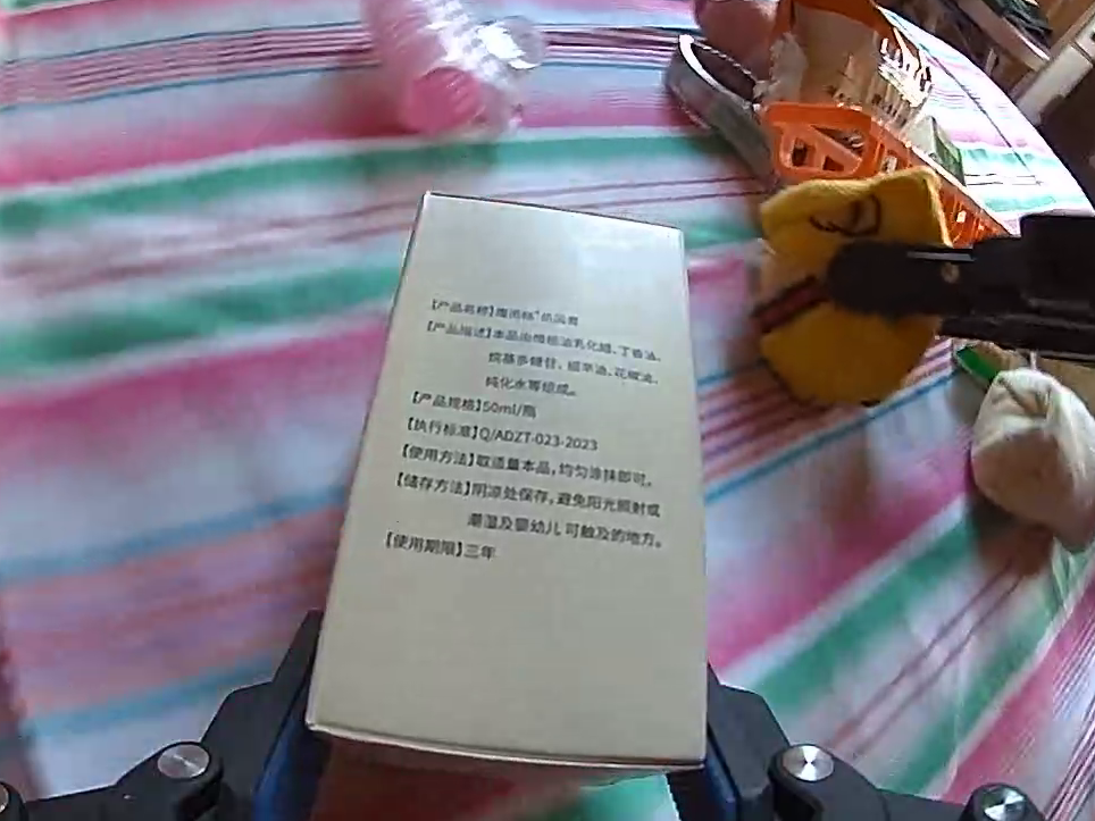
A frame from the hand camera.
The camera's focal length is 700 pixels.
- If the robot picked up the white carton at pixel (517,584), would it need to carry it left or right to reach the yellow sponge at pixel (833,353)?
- right
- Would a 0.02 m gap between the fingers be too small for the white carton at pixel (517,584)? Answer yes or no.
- yes
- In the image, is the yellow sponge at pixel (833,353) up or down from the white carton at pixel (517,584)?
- up
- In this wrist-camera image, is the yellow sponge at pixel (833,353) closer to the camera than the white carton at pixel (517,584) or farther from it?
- farther
